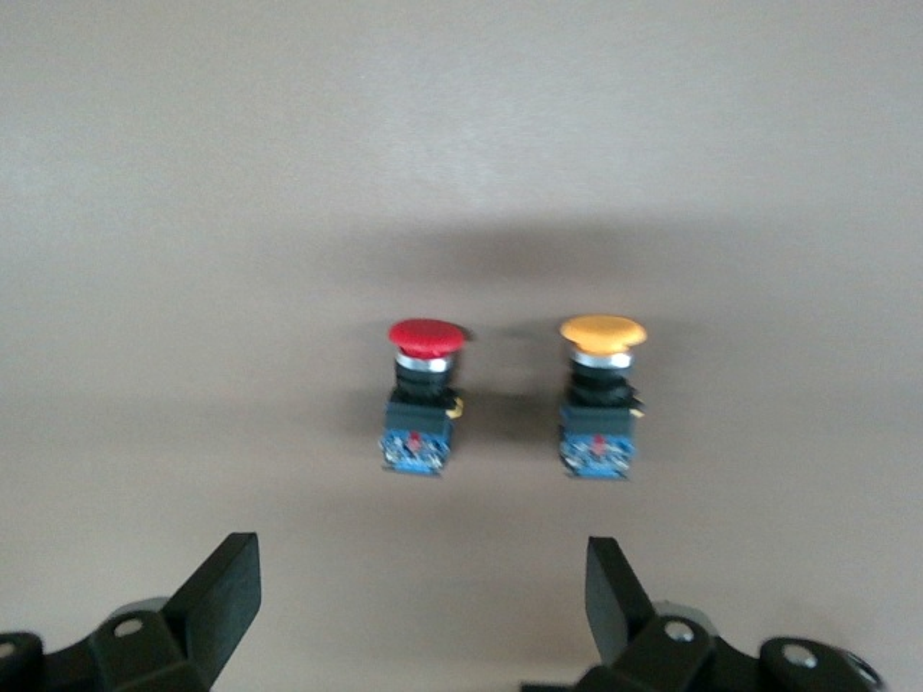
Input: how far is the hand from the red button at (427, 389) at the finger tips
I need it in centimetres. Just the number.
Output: 12.9
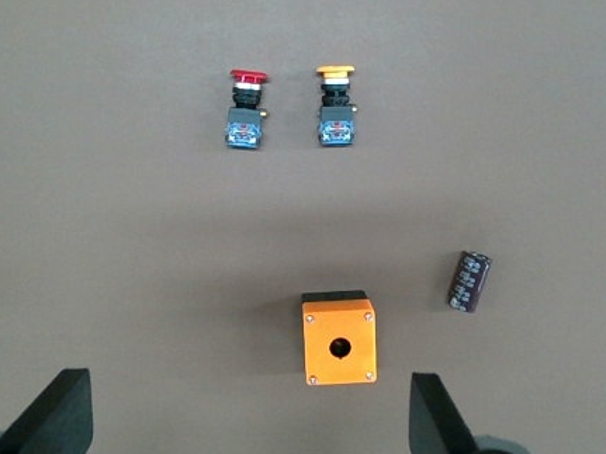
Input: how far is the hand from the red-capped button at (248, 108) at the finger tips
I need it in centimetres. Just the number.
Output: 42.1
